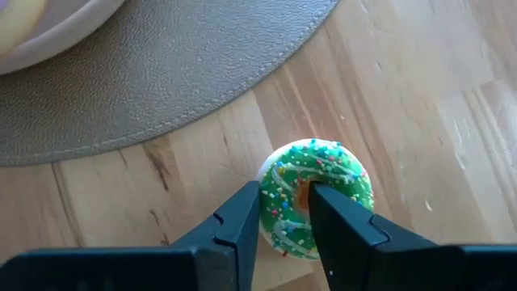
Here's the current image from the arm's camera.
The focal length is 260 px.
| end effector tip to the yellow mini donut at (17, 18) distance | 10.8 centimetres. |
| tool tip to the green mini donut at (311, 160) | 1.8 centimetres. |
